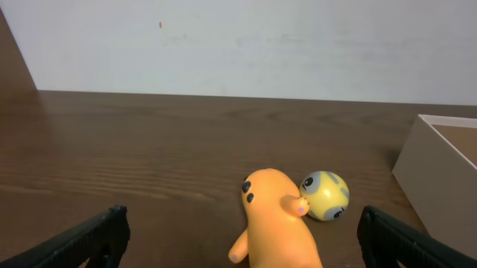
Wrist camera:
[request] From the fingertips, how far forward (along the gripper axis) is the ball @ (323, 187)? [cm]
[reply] 14.8
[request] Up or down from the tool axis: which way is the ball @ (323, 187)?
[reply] down
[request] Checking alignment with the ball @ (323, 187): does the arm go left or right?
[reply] right
